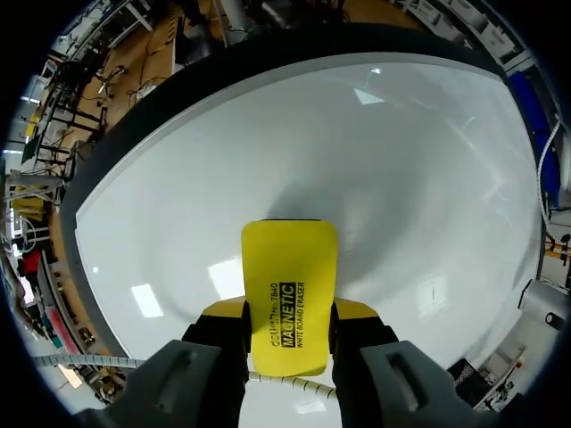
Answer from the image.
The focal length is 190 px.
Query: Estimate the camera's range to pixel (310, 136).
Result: 13.0cm.
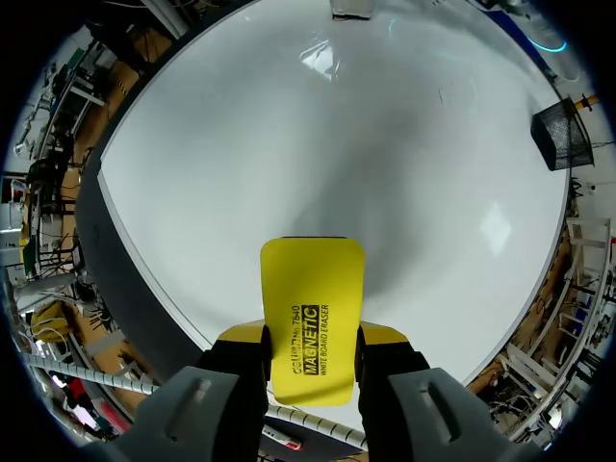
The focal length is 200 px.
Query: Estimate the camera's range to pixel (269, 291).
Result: 8.8cm.
